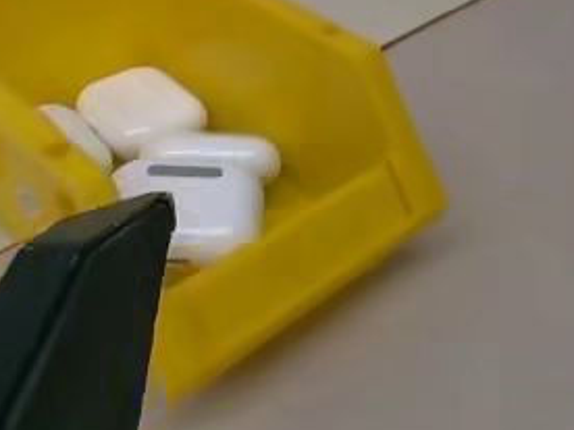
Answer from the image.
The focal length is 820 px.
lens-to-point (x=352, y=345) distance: 26.6 centimeters.
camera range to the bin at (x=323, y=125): 28.6 centimeters.
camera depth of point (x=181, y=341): 21.9 centimeters.
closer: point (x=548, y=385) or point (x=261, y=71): Point (x=548, y=385).
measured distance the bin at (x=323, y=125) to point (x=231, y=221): 5.5 centimeters.
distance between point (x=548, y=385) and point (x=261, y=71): 14.6 centimeters.
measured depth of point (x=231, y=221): 25.3 centimeters.
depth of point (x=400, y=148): 26.4 centimeters.
